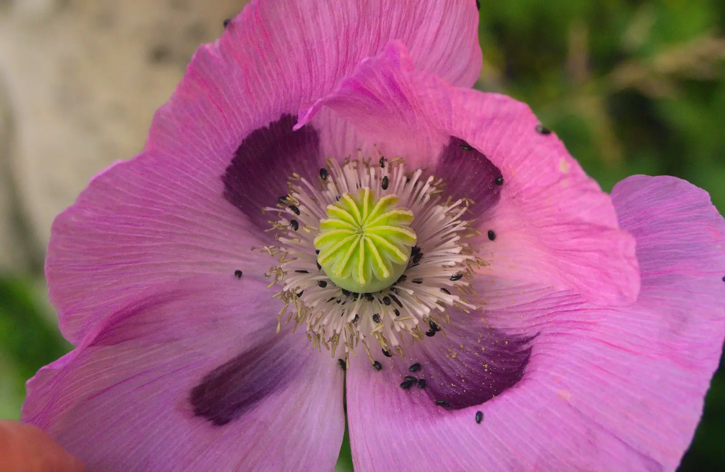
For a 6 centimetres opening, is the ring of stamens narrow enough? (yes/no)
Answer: yes
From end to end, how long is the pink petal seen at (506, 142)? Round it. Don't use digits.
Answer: five centimetres
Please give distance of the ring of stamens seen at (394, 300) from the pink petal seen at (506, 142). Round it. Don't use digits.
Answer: four centimetres
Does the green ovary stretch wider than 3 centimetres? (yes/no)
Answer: no
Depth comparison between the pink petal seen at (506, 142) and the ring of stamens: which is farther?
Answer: the ring of stamens
